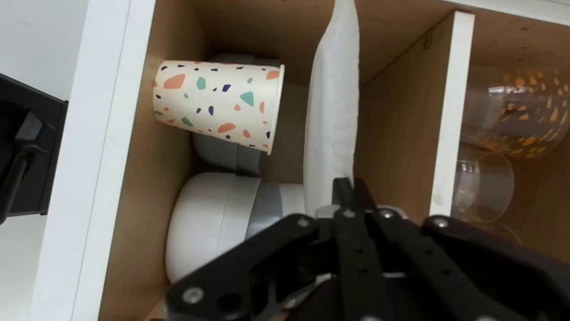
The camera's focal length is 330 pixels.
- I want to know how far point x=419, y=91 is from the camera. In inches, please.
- Around 13 inches.
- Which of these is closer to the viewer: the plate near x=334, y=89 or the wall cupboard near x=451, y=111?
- The plate is the nearer one.
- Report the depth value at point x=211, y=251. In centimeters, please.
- 40 centimeters from the camera.
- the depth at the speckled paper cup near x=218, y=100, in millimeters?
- Looks like 285 millimeters.
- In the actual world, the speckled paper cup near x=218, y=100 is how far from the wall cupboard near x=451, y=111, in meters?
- I'd say 0.20 meters.
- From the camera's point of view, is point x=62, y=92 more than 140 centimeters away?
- No.
